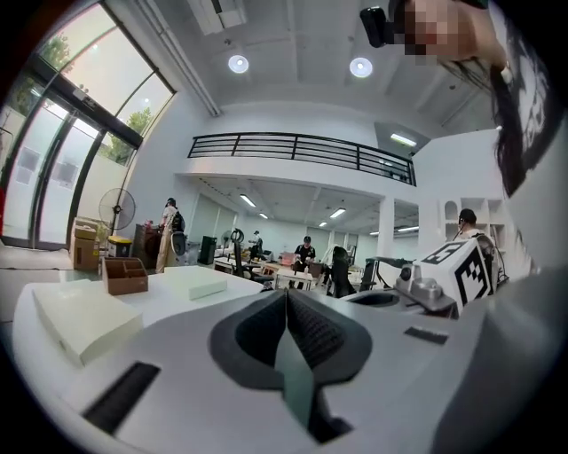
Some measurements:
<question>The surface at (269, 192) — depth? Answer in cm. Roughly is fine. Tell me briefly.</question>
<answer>The depth is 426 cm.</answer>
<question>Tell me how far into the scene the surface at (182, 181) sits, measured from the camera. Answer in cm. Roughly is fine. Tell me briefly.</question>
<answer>Its depth is about 330 cm.</answer>
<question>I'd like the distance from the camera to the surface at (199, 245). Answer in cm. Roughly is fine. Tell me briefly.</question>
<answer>The depth is 389 cm.</answer>
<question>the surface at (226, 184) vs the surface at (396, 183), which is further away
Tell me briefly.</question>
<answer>The surface at (226, 184) is deeper.</answer>
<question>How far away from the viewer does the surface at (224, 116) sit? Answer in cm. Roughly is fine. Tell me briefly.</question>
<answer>The camera is 342 cm from the surface at (224, 116).</answer>
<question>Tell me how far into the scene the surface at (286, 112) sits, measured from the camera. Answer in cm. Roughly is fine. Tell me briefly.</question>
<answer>About 314 cm from the camera.</answer>
